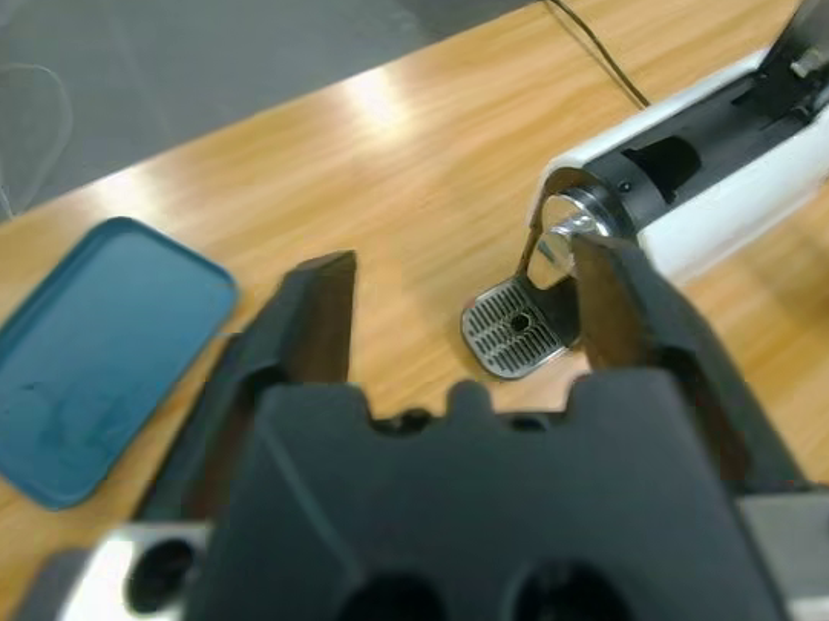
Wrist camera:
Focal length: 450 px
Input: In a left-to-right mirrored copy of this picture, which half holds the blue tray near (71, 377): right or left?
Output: right
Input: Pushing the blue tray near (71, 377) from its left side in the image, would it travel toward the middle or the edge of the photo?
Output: the middle
